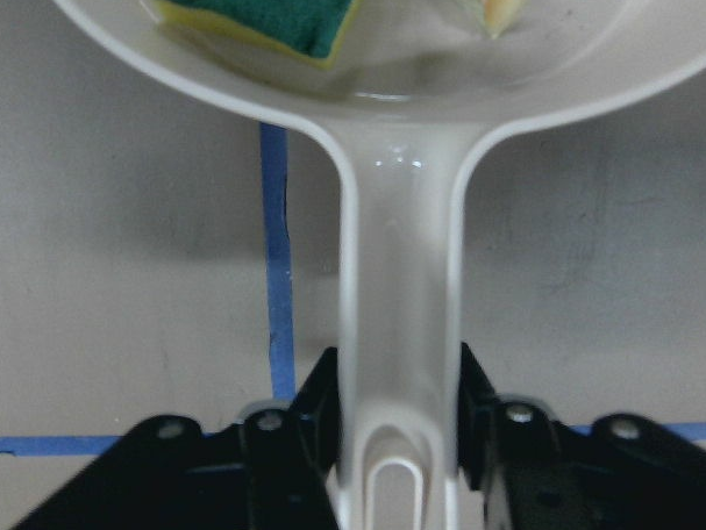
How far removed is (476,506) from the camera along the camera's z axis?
0.22 m

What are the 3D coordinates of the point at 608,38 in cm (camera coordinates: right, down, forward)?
(8.1, -7.2, 16.9)

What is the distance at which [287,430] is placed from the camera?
101mm

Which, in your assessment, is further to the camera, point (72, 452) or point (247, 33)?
point (72, 452)

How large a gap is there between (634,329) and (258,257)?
16.2 cm

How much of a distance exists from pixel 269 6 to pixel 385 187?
0.237 ft

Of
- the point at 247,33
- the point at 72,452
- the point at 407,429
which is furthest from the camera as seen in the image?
the point at 72,452

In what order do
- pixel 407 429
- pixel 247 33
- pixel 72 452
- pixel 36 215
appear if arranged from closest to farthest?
pixel 407 429, pixel 247 33, pixel 36 215, pixel 72 452

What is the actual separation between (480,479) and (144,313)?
6.07 inches

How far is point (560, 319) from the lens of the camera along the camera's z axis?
0.23m

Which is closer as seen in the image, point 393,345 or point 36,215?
point 393,345

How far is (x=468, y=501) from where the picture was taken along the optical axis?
224 millimetres

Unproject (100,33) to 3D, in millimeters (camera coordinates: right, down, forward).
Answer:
(-68, -62, 143)

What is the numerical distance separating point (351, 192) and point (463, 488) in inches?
5.77

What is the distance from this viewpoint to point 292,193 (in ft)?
0.69

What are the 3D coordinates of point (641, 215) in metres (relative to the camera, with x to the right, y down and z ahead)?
(0.118, -0.020, 0.220)

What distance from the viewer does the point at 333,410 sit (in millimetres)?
130

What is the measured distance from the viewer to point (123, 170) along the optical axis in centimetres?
20.6

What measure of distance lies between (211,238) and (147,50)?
3.19 inches

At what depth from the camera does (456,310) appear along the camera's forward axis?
0.455 ft

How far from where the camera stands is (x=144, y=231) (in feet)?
0.69

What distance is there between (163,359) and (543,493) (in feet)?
0.58

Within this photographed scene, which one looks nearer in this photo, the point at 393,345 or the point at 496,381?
the point at 393,345
